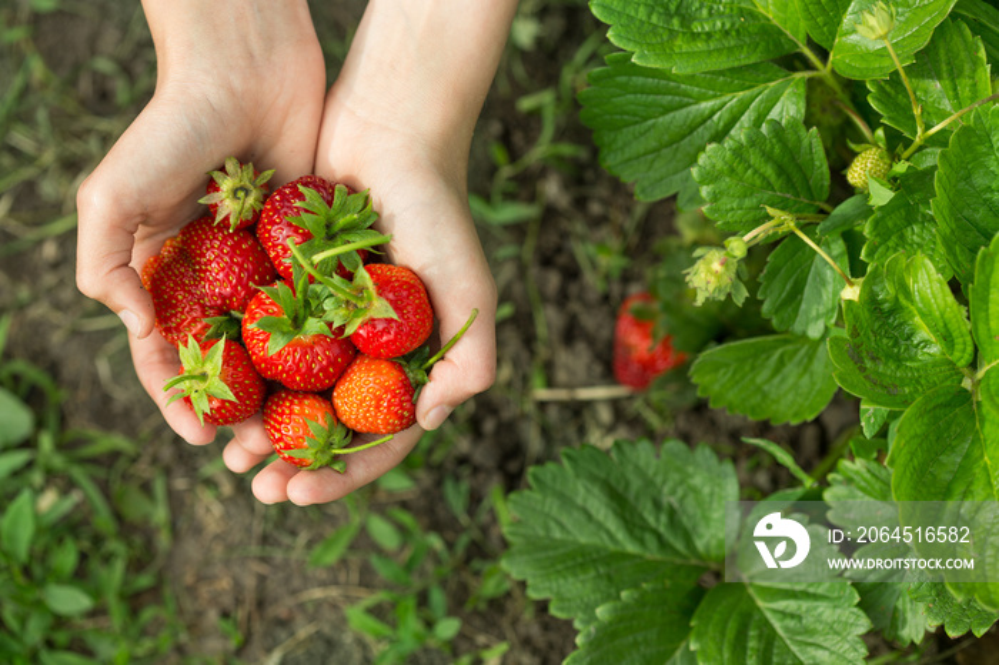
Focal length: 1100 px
How far does the camera sit from the green leaf near column 617, row 524 (millimeters)?
382 mm

For this photo, is the spot at column 640, row 413 or the strawberry calyx near column 330, row 444 closer to the camera?
the strawberry calyx near column 330, row 444

How far from the strawberry near column 386, row 388 is the strawberry calyx near column 330, row 444 (millimeters)?
27 mm

